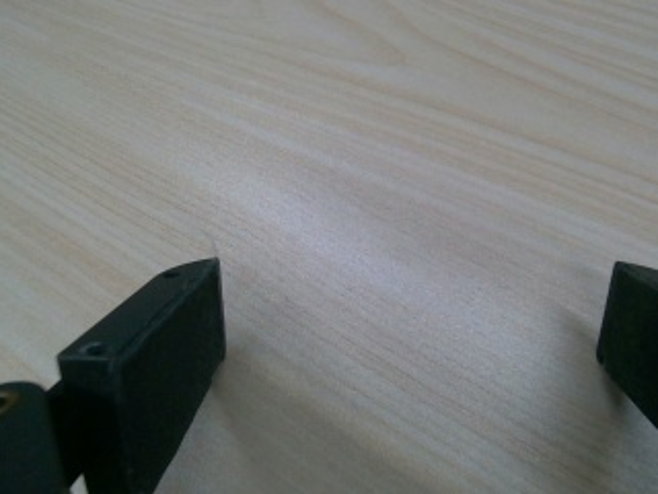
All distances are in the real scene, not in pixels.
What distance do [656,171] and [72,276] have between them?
0.511 ft

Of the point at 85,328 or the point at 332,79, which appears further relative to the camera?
the point at 332,79

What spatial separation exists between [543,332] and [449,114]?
6.9 centimetres

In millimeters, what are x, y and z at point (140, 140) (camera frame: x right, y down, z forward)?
(-55, -31, 136)

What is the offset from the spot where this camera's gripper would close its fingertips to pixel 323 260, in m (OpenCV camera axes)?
(-0.020, -0.005, 0.000)

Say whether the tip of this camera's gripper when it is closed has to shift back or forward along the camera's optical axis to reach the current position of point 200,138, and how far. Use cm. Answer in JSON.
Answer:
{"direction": "forward", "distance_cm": 2.3}

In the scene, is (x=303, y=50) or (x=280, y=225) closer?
(x=280, y=225)

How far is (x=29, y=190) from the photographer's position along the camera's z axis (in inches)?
5.13

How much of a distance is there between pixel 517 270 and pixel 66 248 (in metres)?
0.114

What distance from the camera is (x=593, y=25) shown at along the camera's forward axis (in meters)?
0.145

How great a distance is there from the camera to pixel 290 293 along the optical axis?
108 mm

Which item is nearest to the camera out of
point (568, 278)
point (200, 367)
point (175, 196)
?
point (200, 367)

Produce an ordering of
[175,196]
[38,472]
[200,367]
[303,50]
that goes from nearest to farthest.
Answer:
[38,472], [200,367], [175,196], [303,50]

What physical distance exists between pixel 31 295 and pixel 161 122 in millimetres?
59

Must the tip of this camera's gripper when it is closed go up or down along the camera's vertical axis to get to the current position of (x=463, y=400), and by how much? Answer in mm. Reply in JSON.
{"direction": "down", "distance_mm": 24}

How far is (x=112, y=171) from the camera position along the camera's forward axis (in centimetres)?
13.1

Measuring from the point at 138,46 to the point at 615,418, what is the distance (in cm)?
17.6

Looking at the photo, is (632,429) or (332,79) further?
(332,79)

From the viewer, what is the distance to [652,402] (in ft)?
0.234

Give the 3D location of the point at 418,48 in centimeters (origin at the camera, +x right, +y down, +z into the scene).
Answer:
(3.0, -6.6, 14.6)

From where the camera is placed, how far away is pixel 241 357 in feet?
0.333

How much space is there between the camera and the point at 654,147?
0.119 metres

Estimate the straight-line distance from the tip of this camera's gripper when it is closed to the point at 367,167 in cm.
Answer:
3.4

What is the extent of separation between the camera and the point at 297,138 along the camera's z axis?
13.1 centimetres

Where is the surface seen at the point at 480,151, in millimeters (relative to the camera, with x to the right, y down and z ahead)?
(43, -27, 123)

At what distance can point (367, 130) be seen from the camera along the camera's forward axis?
131 millimetres

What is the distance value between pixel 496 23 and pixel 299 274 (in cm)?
11.3
